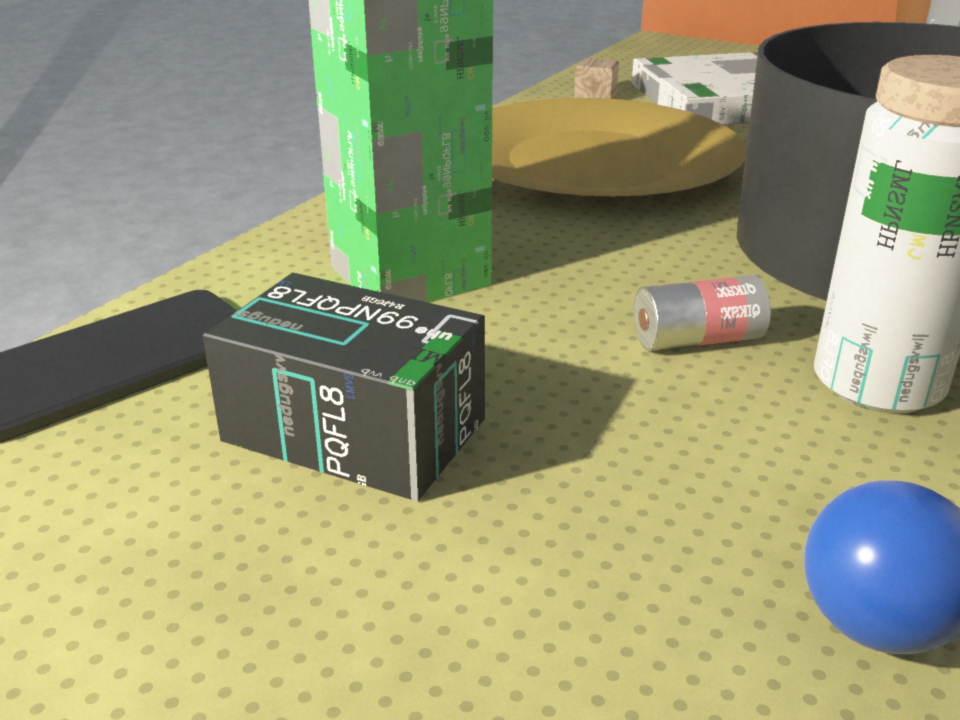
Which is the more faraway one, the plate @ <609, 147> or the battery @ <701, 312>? the plate
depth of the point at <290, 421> 16.1 in
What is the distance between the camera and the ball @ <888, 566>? 11.9 in
